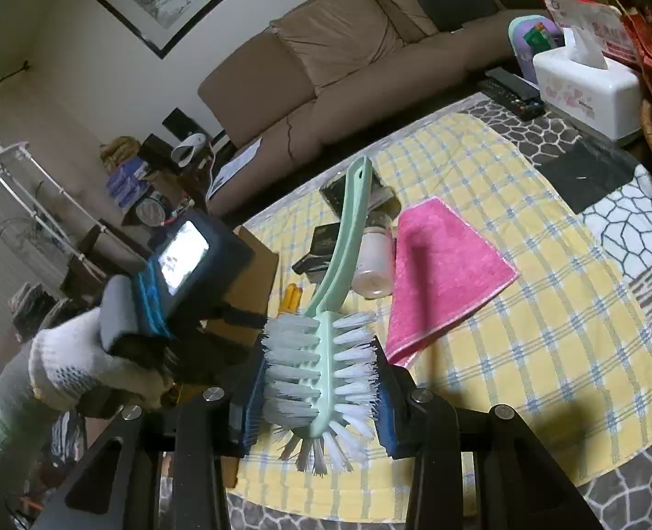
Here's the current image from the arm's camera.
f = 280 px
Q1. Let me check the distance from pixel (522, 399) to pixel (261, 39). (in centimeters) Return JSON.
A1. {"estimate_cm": 172.0}

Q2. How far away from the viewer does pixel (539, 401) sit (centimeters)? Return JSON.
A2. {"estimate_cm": 14.5}

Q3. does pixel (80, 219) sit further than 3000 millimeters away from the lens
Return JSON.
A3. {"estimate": false}

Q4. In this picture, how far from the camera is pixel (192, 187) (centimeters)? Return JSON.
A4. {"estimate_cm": 118.7}

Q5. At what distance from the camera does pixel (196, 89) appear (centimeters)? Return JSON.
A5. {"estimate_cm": 141.2}

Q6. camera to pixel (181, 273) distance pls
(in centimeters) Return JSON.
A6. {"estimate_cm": 15.6}

